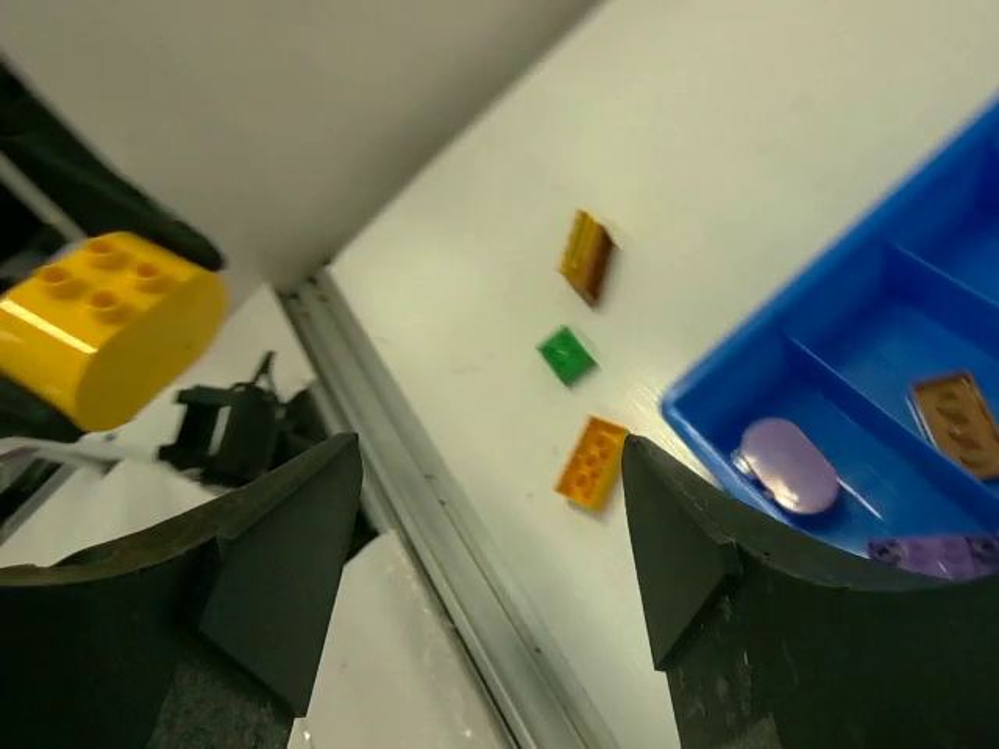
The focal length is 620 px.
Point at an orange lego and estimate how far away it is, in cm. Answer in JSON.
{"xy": [590, 472], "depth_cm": 44.5}
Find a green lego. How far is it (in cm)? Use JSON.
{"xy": [564, 351], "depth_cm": 49.9}
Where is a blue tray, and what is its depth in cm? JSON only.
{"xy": [893, 311], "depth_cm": 40.3}
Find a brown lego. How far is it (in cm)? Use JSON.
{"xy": [959, 422], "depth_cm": 35.1}
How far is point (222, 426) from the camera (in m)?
0.47
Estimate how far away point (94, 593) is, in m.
0.06
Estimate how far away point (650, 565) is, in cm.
12.0
